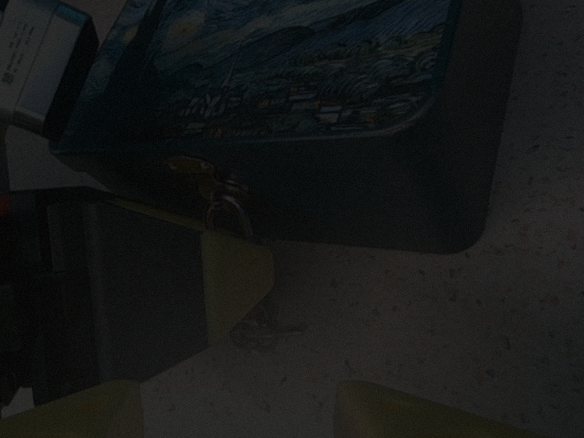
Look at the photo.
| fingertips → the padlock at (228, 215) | 104 mm |
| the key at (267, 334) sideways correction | right by 13 mm |
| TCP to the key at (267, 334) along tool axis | 91 mm |
